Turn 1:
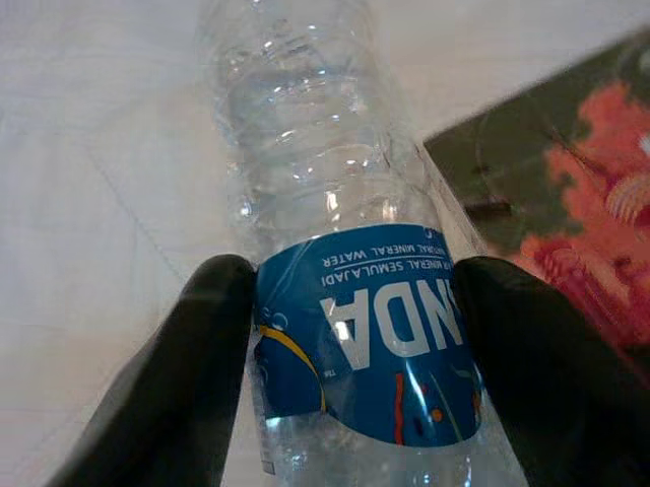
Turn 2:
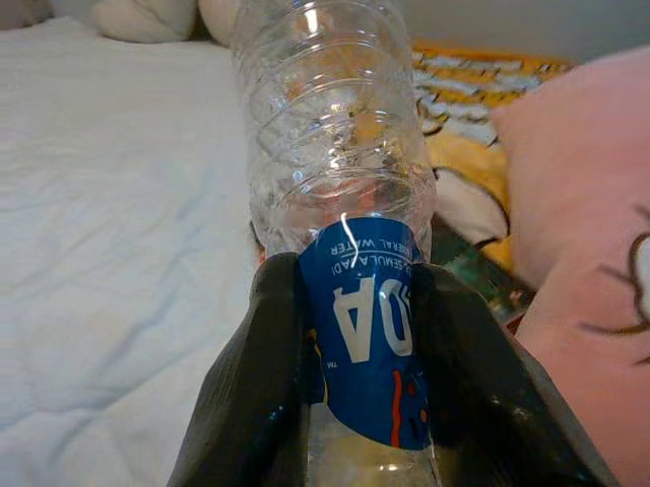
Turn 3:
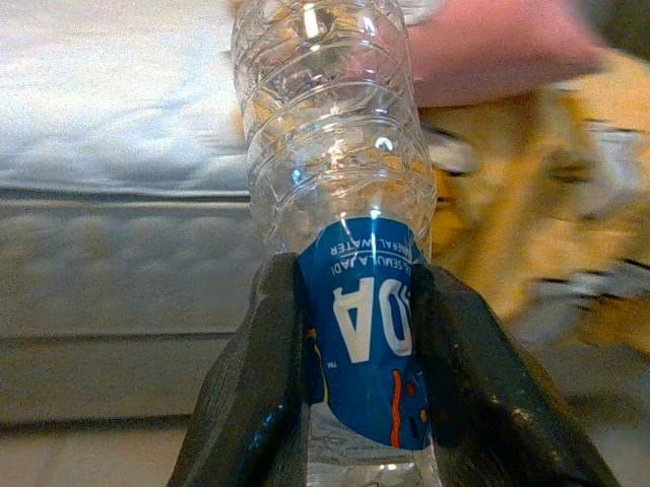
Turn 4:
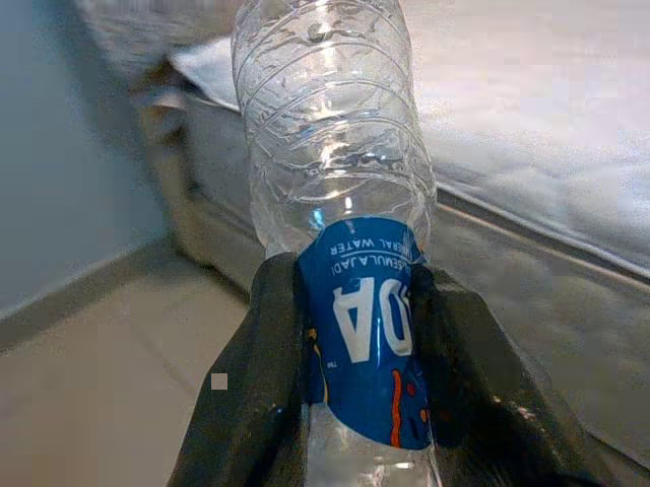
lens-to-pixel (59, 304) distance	94.4 centimeters
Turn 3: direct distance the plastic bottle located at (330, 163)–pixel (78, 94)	43.9 centimeters
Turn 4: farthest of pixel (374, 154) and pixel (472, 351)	pixel (374, 154)
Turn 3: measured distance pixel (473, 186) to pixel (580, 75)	14.1 centimeters
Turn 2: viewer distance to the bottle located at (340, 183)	10.6 centimeters
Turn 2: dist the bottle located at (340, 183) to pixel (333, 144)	1.4 centimeters
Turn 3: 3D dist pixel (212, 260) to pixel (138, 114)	17.1 centimeters
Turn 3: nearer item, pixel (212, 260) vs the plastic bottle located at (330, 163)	the plastic bottle located at (330, 163)
